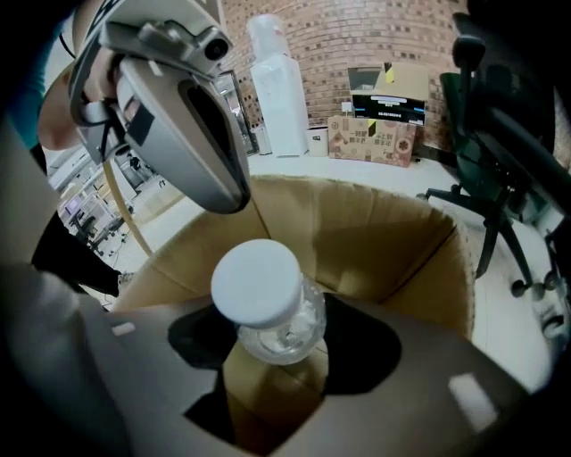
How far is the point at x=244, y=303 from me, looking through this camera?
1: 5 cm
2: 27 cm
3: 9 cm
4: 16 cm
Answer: 1
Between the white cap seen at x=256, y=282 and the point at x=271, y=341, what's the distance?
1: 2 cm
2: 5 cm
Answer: 2
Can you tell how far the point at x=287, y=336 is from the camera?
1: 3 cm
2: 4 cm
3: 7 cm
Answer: 3
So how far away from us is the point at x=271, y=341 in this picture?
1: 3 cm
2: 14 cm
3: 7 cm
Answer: 3
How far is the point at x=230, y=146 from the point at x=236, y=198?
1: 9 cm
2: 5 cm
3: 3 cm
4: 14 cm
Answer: 3
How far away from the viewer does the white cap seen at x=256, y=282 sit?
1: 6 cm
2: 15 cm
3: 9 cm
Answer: 1
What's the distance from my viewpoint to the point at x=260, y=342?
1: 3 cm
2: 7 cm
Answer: 2
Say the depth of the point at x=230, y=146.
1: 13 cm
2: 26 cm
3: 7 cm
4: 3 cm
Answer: 3
